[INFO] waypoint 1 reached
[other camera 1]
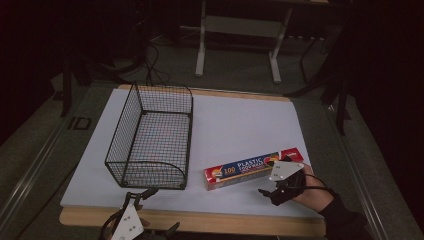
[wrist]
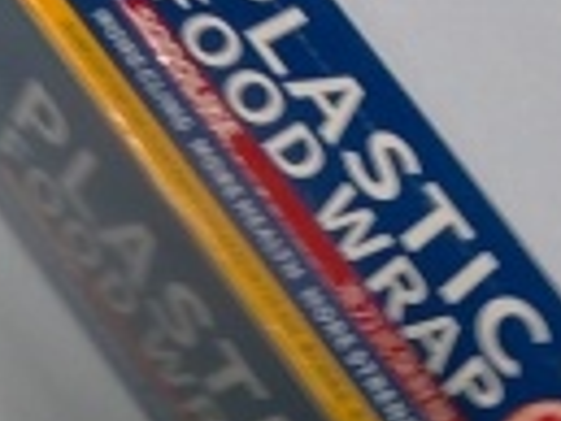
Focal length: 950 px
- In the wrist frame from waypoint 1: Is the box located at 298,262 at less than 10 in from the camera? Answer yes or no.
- yes
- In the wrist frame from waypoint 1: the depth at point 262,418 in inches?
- Maybe 6.0 in.
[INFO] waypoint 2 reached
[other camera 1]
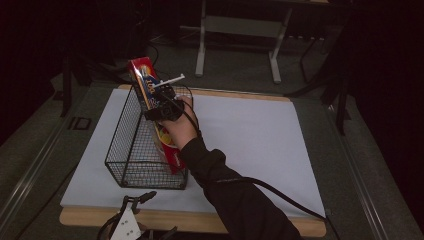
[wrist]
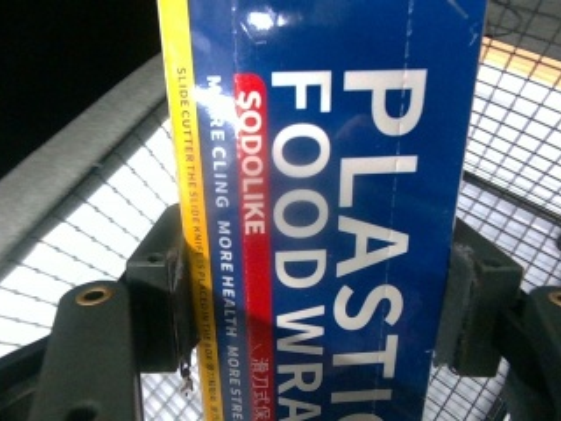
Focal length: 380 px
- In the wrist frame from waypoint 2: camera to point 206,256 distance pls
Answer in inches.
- 2.7 in.
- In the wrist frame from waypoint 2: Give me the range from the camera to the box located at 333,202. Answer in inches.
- 2.5 in from the camera.
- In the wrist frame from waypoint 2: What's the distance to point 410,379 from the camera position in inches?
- Maybe 3.1 in.
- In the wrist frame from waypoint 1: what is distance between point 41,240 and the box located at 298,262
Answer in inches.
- Looks like 2.2 in.
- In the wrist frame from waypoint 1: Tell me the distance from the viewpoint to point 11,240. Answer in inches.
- 7.2 in from the camera.
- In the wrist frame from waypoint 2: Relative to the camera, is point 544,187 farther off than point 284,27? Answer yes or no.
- yes
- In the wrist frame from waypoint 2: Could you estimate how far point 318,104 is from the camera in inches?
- Looks like 2.3 in.
